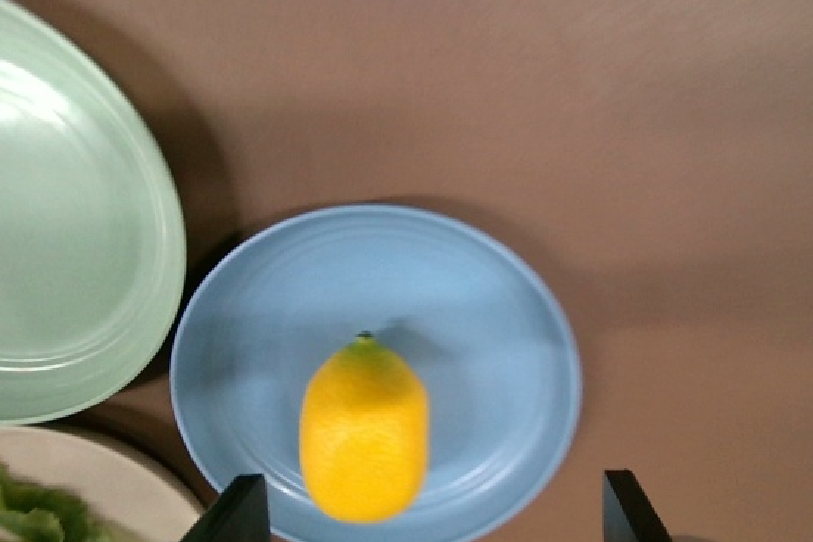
The breadth of the lemon is about 0.056 meters.
From the lens, the plate near (414, 277) is about 0.273 meters away.
The length of the lemon is about 0.084 meters.
The camera sees the lemon at a depth of 0.243 meters.
